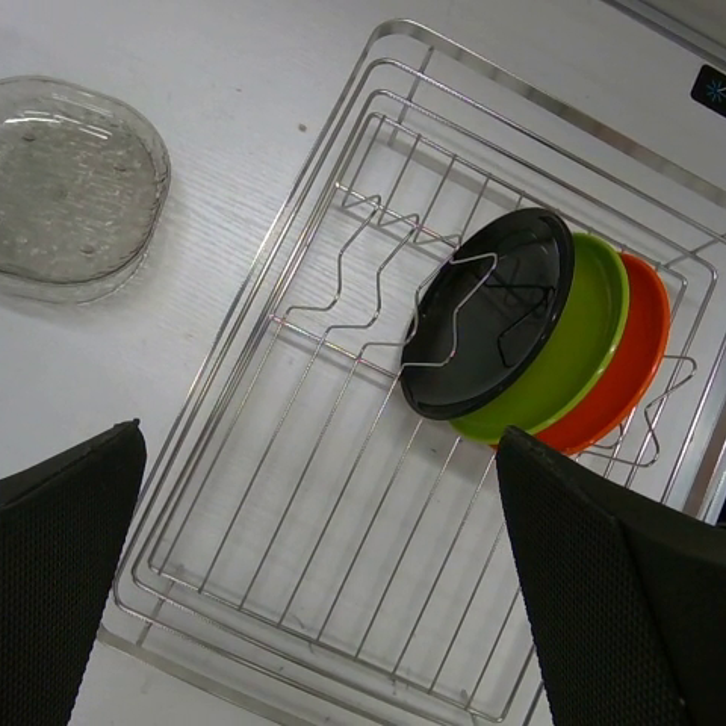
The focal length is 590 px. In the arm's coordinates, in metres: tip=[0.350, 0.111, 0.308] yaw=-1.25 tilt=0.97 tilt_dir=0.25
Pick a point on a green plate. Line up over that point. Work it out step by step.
Green plate: at (573, 359)
Spot straight below the gripper: (294, 424)
Gap right in the picture ≈ 0.156 m
Gap up in the picture ≈ 0.039 m
Picture right, in the arm's axes = (cos(yaw), sin(yaw)) = (cos(-1.25), sin(-1.25)) = (0.315, -0.949)
Picture up, in the arm's axes = (-sin(yaw), cos(yaw)) = (0.949, 0.315)
Move = gap right · picture right + gap up · picture up = 0.156 · (0.315, -0.949) + 0.039 · (0.949, 0.315) = (0.086, -0.136) m
Goal = tip + move = (0.350, 0.111) + (0.086, -0.136) = (0.436, -0.025) m
Length of the move = √(0.086² + (-0.136)²) = 0.161 m
Lined up before moving (within 0.02 m)? 0.161 ≥ 0.02, so no
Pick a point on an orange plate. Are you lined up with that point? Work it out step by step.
Orange plate: at (634, 366)
Spot straight below the gripper: (294, 424)
Gap right in the picture ≈ 0.184 m
Gap up in the picture ≈ 0.034 m
Picture right, in the arm's axes = (cos(yaw), sin(yaw)) = (cos(-1.25), sin(-1.25)) = (0.315, -0.949)
Picture up, in the arm's axes = (-sin(yaw), cos(yaw)) = (0.949, 0.315)
Move = gap right · picture right + gap up · picture up = 0.184 · (0.315, -0.949) + 0.034 · (0.949, 0.315) = (0.090, -0.164) m
Goal = tip + move = (0.350, 0.111) + (0.090, -0.164) = (0.440, -0.053) m
Length of the move = √(0.090² + (-0.164)²) = 0.187 m
Lined up (within 0.02 m)? 0.187 ≥ 0.02, so no
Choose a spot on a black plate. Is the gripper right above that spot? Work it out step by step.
Black plate: at (510, 313)
Spot straight below the gripper: (294, 424)
Gap right in the picture ≈ 0.128 m
Gap up in the picture ≈ 0.068 m
Picture right, in the arm's axes = (cos(yaw), sin(yaw)) = (cos(-1.25), sin(-1.25)) = (0.315, -0.949)
Picture up, in the arm's axes = (-sin(yaw), cos(yaw)) = (0.949, 0.315)
Move = gap right · picture right + gap up · picture up = 0.128 · (0.315, -0.949) + 0.068 · (0.949, 0.315) = (0.105, -0.100) m
Goal = tip + move = (0.350, 0.111) + (0.105, -0.100) = (0.455, 0.011) m
Length of the move = √(0.105² + (-0.100)²) = 0.145 m
Lined up (within 0.02 m)? 0.145 ≥ 0.02, so no
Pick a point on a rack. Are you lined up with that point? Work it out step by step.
Rack: at (321, 537)
Spot straight below the gripper: (294, 424)
Gap right in the picture ≈ 0.021 m
Gap up in the picture ≈ -0.084 m
Picture right, in the arm's axes = (cos(yaw), sin(yaw)) = (cos(-1.25), sin(-1.25)) = (0.315, -0.949)
Picture up, in the arm's axes = (-sin(yaw), cos(yaw)) = (0.949, 0.315)
Move = gap right · picture right + gap up · picture up = 0.021 · (0.315, -0.949) + (-0.084) · (0.949, 0.315) = (-0.073, -0.046) m
Goal = tip + move = (0.350, 0.111) + (-0.073, -0.046) = (0.277, 0.065) m
Length of the move = √((-0.073)² + (-0.046)²) = 0.086 m
Lined up (within 0.02 m)? 0.086 ≥ 0.02, so no
